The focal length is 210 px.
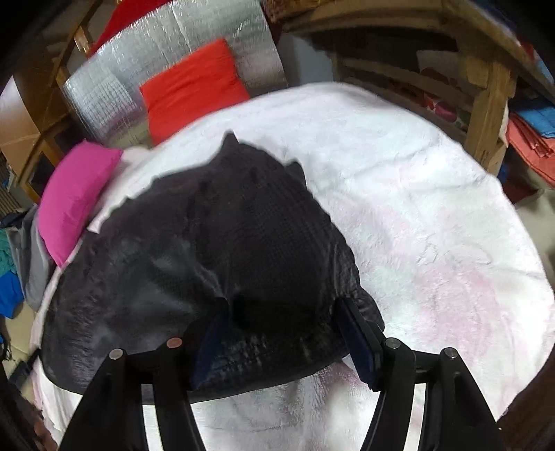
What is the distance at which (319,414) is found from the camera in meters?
0.103

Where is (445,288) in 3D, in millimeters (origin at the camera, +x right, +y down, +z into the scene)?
(127, 34, 124)

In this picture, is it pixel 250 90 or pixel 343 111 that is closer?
pixel 343 111

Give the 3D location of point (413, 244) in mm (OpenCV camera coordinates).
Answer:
(111, 0, 154)

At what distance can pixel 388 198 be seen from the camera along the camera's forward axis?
0.615 feet

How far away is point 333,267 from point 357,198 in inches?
4.32

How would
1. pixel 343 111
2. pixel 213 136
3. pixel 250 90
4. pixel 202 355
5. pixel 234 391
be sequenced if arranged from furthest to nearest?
pixel 250 90 → pixel 213 136 → pixel 343 111 → pixel 234 391 → pixel 202 355

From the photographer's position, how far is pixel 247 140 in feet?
1.178

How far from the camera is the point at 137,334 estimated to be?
0.118 m

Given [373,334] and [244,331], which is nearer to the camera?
[373,334]

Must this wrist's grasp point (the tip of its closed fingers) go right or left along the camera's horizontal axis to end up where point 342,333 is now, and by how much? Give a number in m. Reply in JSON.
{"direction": "right", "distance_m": 0.029}

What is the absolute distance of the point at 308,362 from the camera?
0.327 ft

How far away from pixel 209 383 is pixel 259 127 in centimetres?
42.1

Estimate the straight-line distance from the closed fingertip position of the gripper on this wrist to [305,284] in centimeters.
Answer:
2.5

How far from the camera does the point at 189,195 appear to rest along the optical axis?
18.8 centimetres

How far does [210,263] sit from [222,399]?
103 mm

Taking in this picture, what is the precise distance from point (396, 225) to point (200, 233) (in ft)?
0.539

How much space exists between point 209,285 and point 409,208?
183 mm

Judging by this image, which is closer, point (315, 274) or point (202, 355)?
point (202, 355)

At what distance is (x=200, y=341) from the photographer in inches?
2.88

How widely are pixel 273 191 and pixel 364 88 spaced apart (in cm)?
92.4

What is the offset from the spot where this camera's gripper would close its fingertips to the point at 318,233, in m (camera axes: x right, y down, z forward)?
(0.023, -0.043, 0.001)

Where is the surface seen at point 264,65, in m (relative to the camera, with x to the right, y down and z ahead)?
(-0.067, -0.769, 0.676)

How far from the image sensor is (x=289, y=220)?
138mm

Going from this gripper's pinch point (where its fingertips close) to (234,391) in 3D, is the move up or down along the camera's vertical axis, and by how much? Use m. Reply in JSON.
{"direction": "down", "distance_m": 0.045}

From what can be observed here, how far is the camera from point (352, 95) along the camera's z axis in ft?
1.247

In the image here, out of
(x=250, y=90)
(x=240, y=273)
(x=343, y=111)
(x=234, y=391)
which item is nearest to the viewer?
(x=234, y=391)
